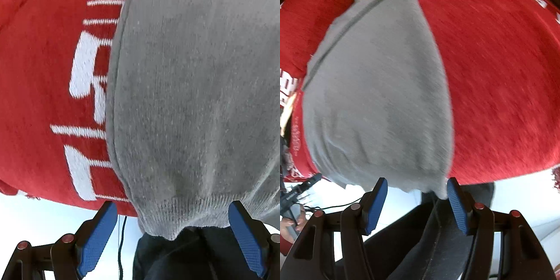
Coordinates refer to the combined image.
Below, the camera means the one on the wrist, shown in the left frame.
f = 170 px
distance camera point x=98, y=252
Estimated at 8.1 centimeters.
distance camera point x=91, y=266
Estimated at 7.1 centimeters.
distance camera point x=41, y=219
Estimated at 74.7 centimeters.
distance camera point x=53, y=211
Estimated at 75.3 centimeters.
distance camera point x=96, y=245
Estimated at 8.0 centimeters.
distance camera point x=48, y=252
Estimated at 6.6 centimeters.
